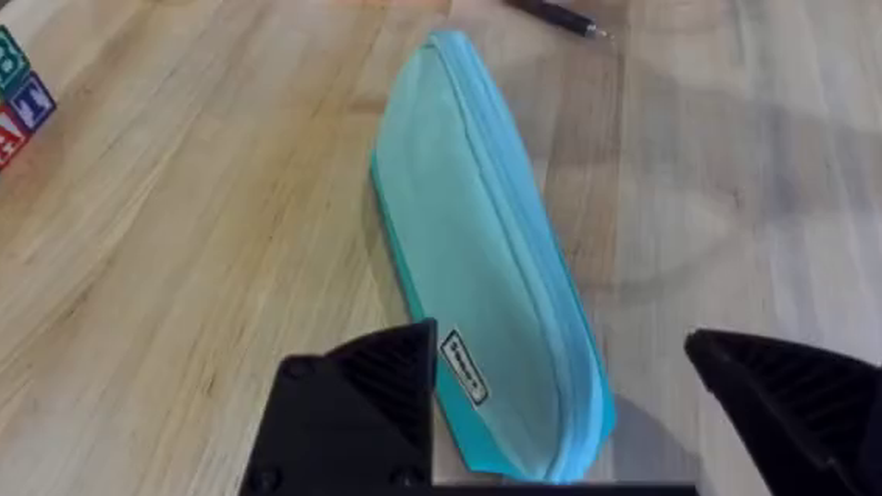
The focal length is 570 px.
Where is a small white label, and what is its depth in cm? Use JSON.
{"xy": [455, 352], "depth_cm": 25.3}
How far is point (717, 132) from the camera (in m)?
0.385
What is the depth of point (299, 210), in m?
0.333
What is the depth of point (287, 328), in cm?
29.4
